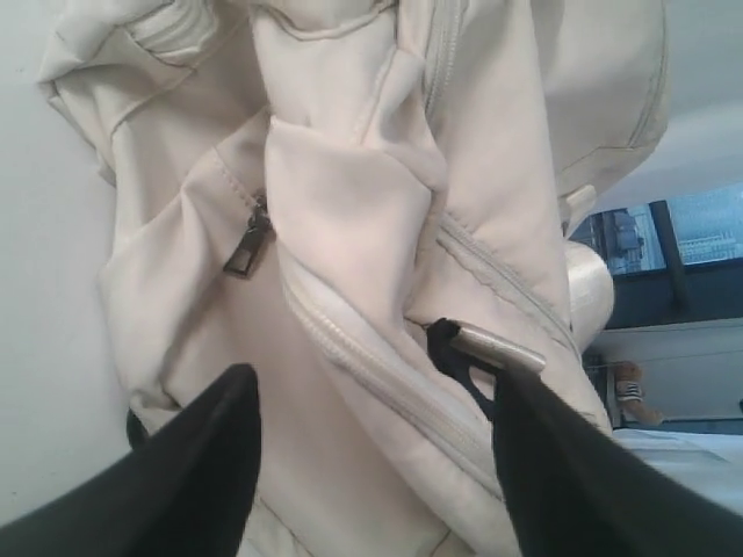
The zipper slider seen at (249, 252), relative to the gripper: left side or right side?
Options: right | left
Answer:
left
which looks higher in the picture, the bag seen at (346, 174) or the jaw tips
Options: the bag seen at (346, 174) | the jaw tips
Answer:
the bag seen at (346, 174)
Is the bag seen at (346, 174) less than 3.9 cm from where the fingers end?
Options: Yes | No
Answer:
No
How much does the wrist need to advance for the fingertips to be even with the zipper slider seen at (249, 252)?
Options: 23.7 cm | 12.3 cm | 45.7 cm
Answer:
12.3 cm
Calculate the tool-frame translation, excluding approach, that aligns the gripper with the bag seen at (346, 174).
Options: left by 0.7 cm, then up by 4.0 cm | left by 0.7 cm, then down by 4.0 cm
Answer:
left by 0.7 cm, then up by 4.0 cm
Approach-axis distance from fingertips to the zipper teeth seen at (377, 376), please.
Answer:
2.2 cm
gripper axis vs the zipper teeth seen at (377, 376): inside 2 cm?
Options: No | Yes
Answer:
Yes
